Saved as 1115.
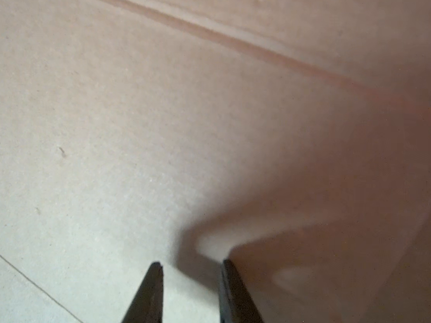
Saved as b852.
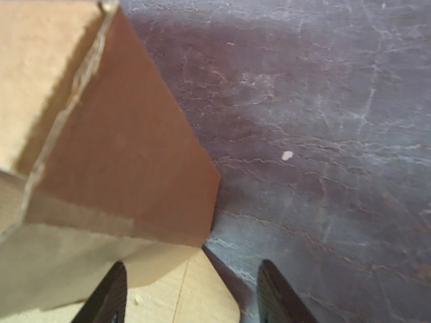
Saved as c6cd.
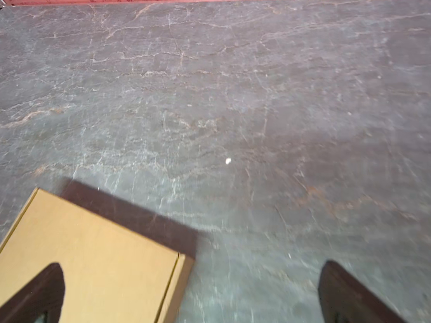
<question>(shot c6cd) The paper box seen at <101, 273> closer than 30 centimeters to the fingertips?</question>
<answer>Yes</answer>
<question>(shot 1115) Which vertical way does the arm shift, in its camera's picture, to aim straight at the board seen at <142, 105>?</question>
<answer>Up</answer>
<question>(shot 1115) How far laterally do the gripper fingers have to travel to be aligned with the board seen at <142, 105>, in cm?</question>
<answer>Left: 1.5 centimeters</answer>
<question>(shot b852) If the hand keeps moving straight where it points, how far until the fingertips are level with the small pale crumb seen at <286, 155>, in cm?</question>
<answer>8.5 centimeters</answer>
